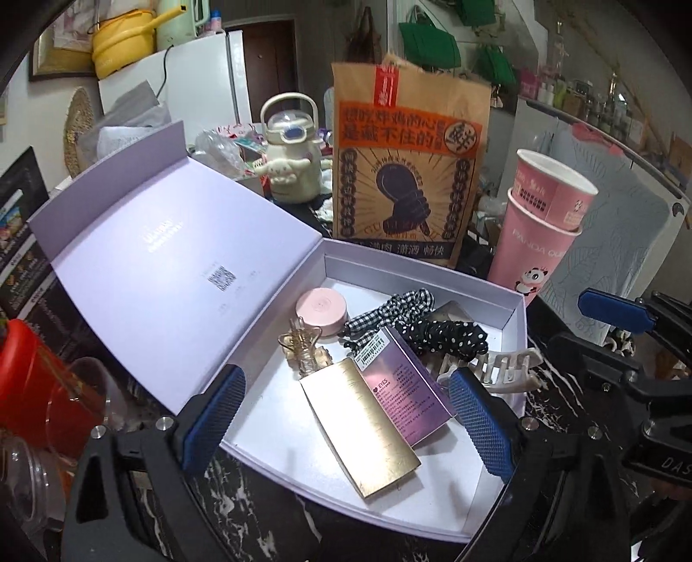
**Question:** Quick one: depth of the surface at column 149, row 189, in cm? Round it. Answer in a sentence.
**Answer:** The surface at column 149, row 189 appears at a camera distance of 23cm.

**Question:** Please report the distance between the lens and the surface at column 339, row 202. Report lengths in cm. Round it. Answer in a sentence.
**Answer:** The depth of the surface at column 339, row 202 is 26cm.

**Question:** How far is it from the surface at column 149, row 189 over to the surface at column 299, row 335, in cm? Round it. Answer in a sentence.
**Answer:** Between the surface at column 149, row 189 and the surface at column 299, row 335, the distance is 24cm.

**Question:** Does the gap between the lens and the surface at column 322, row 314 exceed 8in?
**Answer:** yes

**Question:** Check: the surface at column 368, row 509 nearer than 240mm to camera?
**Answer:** yes

